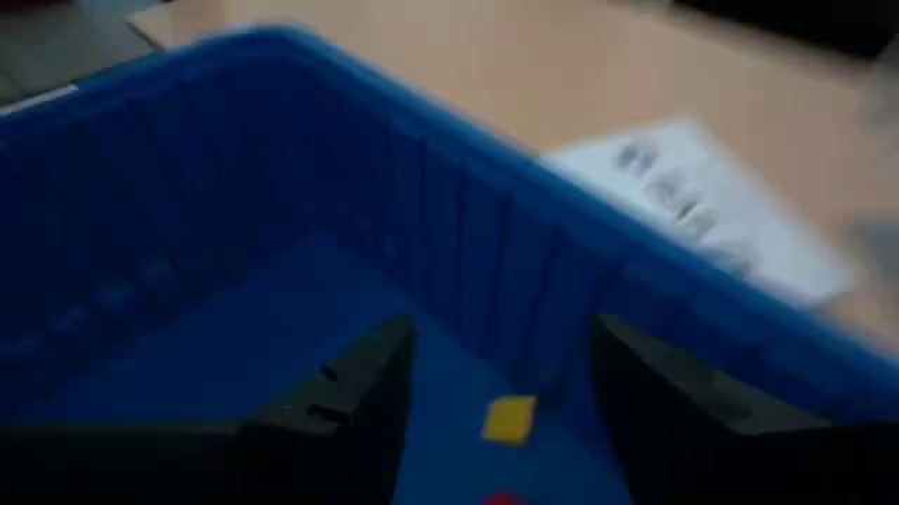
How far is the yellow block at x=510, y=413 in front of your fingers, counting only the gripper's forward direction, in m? About 0.188 meters
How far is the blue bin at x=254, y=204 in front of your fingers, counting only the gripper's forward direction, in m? About 0.296 meters
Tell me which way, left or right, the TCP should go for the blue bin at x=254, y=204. Left
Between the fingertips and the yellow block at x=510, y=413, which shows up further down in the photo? The yellow block at x=510, y=413
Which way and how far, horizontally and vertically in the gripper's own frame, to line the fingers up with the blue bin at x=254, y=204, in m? 0.185 meters to the left, 0.044 meters down
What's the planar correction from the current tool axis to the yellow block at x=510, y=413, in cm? 3.3 centimeters to the right, 17.9 centimeters down
